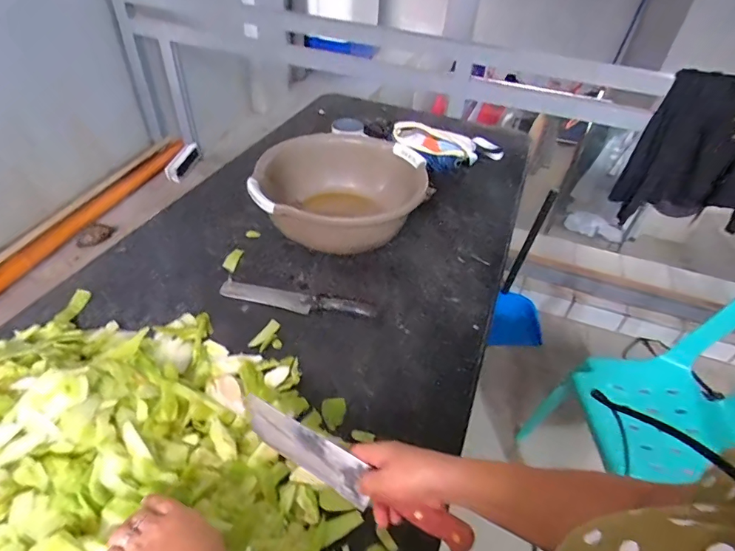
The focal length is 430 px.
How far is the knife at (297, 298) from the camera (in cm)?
77.0
